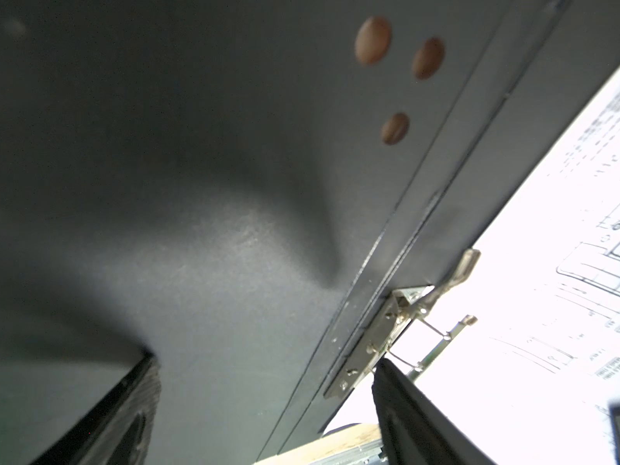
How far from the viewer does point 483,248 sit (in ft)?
0.439

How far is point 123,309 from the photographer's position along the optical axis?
0.069m

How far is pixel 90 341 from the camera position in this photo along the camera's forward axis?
7.1 centimetres

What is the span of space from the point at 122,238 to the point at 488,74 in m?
0.100

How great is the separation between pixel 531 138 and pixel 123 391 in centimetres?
14.9

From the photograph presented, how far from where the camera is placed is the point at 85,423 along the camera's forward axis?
5.5cm

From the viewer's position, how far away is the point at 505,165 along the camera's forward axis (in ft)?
0.333

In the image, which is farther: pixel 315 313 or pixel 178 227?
pixel 315 313

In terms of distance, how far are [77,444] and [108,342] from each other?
0.094 feet

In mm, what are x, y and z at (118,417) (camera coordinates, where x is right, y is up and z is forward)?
(-51, -46, 64)

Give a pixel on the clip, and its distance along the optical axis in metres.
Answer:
[388,329], 0.140 metres

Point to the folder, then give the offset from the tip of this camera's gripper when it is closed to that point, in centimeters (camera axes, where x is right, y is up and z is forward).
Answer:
(195,202), offset (-1.4, 5.6, -3.5)

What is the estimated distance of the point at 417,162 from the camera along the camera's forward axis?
82 mm

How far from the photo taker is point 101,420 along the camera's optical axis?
5.8cm

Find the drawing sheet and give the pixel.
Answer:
(558, 282)

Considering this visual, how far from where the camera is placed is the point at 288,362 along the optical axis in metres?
0.129

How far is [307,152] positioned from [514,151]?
7.8cm

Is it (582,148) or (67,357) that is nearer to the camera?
(67,357)

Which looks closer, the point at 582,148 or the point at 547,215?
the point at 582,148

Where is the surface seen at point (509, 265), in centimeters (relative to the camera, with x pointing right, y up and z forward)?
(10.8, -1.7, 15.8)
